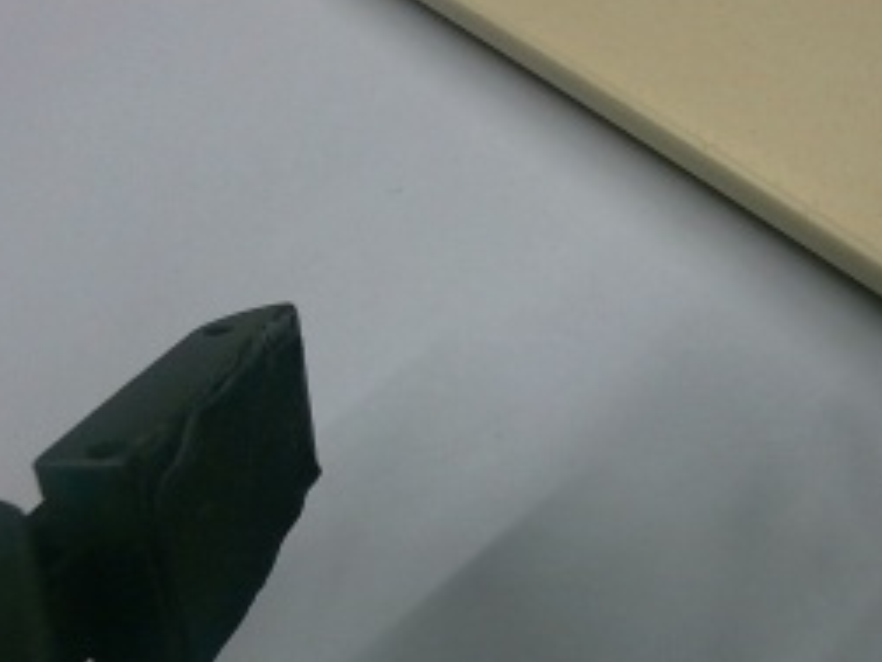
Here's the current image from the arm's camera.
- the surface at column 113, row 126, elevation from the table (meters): 0.000
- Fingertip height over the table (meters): 0.027
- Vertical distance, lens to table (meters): 0.119
